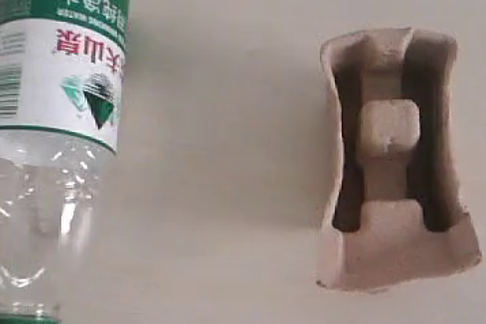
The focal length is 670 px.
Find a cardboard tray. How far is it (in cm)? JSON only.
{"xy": [391, 165], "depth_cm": 30.8}
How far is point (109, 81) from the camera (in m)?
0.32
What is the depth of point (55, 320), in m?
0.31
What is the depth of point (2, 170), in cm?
31.4
